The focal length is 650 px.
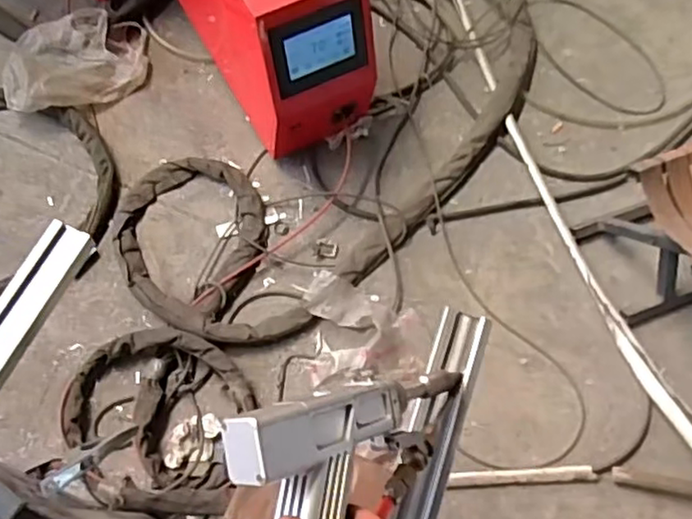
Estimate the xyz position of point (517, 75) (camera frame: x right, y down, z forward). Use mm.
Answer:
(399, -438, 1644)

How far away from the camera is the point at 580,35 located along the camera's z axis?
5.711ft

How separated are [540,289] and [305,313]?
0.503 metres

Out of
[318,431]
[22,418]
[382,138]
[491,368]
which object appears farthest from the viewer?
[382,138]

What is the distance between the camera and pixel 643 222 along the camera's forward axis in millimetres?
1450

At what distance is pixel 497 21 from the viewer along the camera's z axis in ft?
5.644

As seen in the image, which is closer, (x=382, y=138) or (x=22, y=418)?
(x=22, y=418)

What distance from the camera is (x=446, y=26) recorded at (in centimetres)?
169.9

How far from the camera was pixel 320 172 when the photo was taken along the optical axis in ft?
4.945

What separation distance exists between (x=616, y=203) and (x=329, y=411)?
1300 mm

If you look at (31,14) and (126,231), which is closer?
(126,231)

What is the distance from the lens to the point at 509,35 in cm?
170.5

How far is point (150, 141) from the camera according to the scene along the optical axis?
4.869 feet

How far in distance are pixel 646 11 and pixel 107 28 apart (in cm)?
135.0

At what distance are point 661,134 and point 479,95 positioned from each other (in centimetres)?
42.3

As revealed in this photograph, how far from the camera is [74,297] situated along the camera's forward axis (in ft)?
4.321

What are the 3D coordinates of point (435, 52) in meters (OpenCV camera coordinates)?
(0.212, -0.511, 1.674)

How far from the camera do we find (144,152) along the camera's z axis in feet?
4.813

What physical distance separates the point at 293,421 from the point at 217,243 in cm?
106.4

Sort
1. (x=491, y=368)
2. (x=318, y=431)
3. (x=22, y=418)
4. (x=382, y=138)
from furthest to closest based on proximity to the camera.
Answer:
(x=382, y=138)
(x=491, y=368)
(x=22, y=418)
(x=318, y=431)

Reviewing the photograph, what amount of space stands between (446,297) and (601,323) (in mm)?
311

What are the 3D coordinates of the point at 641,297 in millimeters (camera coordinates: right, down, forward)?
(602, 81, 1459)
